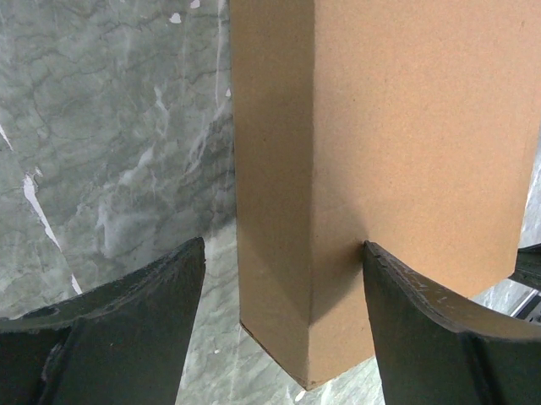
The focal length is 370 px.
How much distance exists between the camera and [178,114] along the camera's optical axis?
0.16 meters

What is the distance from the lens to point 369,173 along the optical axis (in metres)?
0.14

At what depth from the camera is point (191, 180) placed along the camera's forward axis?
16.5 centimetres

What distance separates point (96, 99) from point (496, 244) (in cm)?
22.3

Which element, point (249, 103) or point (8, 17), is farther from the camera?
point (249, 103)

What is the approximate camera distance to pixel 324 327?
144 millimetres

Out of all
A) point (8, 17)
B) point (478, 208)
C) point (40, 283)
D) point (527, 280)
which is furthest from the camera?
point (527, 280)

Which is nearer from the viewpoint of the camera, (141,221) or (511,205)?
(141,221)

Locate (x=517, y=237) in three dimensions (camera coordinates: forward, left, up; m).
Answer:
(0.226, -0.162, -0.023)

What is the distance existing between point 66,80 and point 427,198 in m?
0.15

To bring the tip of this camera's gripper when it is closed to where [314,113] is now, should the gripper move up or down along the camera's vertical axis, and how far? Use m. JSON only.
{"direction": "up", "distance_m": 0.048}

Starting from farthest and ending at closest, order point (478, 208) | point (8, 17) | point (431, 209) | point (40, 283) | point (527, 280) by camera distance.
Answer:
point (527, 280)
point (478, 208)
point (431, 209)
point (40, 283)
point (8, 17)

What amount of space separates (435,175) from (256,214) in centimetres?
8.4

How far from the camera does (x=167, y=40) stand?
0.15 meters

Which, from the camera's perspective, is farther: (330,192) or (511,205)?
(511,205)

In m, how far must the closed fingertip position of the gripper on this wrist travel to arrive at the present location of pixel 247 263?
0.04

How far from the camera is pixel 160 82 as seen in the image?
0.15 metres

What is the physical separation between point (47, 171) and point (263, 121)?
3.16 inches

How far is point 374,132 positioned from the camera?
136 millimetres

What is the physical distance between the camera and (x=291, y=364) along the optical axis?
0.508 ft

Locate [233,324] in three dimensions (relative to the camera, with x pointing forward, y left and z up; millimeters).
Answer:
(195, 19, -65)

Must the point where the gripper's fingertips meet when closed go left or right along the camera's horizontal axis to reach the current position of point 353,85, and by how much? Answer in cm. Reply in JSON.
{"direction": "right", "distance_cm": 2.4}

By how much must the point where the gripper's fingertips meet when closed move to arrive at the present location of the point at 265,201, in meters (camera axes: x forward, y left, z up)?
(0.005, 0.007, 0.019)

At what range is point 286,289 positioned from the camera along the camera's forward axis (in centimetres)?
15.0

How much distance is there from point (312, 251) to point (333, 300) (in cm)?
2.6

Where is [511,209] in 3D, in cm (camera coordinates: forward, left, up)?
(21.2, -14.8, -0.4)

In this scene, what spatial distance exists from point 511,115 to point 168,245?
7.45 inches
